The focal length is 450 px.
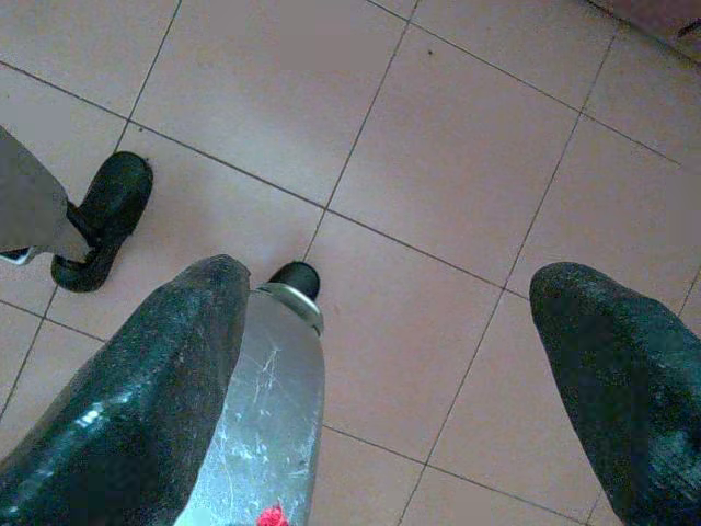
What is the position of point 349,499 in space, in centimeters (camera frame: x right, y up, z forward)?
(-0.3, -36.3, 66.6)

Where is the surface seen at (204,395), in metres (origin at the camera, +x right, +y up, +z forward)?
(-0.024, -0.022, 0.072)

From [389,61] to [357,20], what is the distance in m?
0.071

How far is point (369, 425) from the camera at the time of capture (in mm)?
660

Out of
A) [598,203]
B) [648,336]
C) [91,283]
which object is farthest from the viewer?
[598,203]

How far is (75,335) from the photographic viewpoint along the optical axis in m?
0.583

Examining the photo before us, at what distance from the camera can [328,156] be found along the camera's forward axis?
618mm

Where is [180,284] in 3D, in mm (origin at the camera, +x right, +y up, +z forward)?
(-30, -4, 76)

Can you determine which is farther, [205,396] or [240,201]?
[240,201]

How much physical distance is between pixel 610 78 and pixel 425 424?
23.60 inches

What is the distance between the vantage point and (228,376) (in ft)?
0.281

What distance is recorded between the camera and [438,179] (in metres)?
0.644

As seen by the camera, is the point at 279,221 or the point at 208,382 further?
the point at 279,221

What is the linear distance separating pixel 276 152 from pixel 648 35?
593 mm

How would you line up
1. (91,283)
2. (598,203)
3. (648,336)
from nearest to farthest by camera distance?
(648,336), (91,283), (598,203)

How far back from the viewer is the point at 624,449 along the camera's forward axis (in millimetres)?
67

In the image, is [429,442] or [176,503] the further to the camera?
[429,442]

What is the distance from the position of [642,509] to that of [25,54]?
0.728 m

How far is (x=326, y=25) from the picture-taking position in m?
0.604

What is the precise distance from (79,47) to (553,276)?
67.0 cm

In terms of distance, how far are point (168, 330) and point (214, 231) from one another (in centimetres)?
56.3

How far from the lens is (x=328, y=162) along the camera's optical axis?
24.35 inches

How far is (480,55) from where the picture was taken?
639 millimetres
